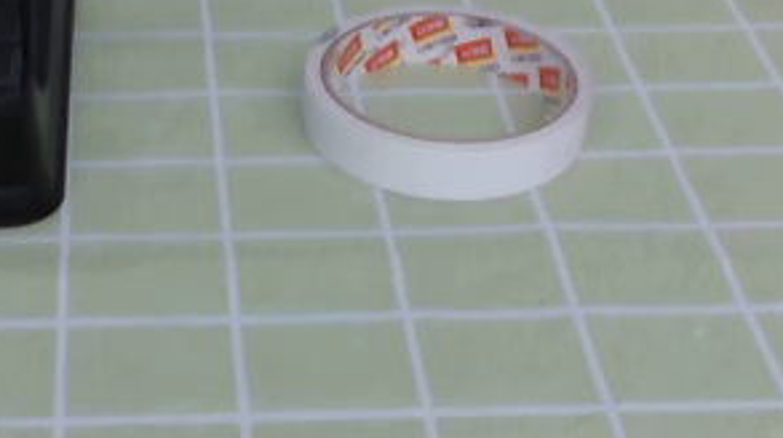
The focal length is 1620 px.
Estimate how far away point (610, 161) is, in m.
0.52
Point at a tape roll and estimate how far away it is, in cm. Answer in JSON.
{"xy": [380, 156], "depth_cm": 50.0}
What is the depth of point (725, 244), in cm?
49.0
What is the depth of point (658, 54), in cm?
57.2
